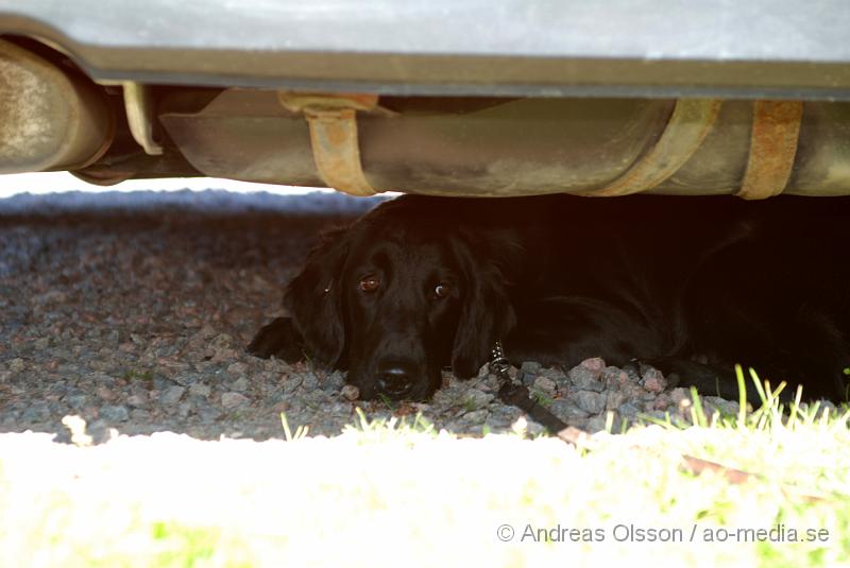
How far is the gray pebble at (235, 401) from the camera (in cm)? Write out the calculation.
Opposite edges: (221, 403), (248, 398)
Real size ≈ 7.6 cm
Size in the image = √((248 - 221)² + (403 - 398)²) = 27 px
Focal length ≈ 1010 px
Distance = focal length × real size / size in the image = 1010 × 7.6 / 27 = 284.3 cm
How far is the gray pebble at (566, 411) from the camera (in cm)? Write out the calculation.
Opposite edges: (552, 401), (584, 423)
Real size ≈ 10.5 cm
Size in the image = √((584 - 552)² + (423 - 401)²) = 39 px
Distance = focal length × real size / size in the image = 1010 × 10.5 / 39 = 271.9 cm
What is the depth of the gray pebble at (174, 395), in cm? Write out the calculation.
Opposite edges: (160, 395), (183, 395)
Real size ≈ 6.2 cm
Size in the image = 183 - 160 = 23 px
Distance = focal length × real size / size in the image = 1010 × 6.2 / 23 = 272.3 cm
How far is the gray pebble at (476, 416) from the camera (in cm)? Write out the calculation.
Opposite edges: (462, 420), (488, 414)
Real size ≈ 7.1 cm
Size in the image = √((488 - 462)² + (420 - 414)²) = 27 px
Distance = focal length × real size / size in the image = 1010 × 7.1 / 27 = 265.6 cm
